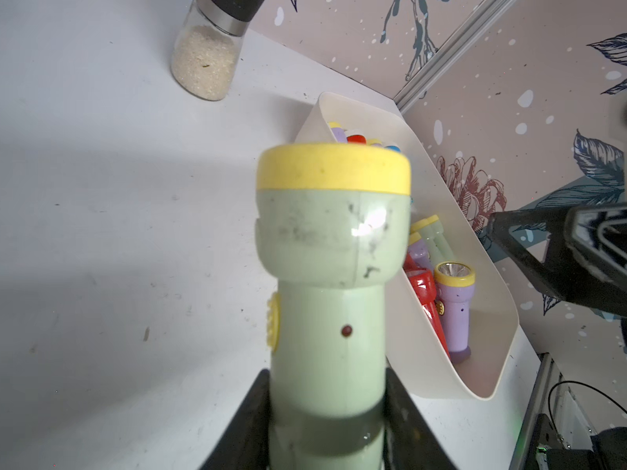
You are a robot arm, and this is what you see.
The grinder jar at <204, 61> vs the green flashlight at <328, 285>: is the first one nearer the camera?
no
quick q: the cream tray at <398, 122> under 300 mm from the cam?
no
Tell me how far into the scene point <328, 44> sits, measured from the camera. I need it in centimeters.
56.8 cm
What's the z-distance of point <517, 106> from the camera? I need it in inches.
23.3 in
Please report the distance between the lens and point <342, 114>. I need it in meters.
0.378 m
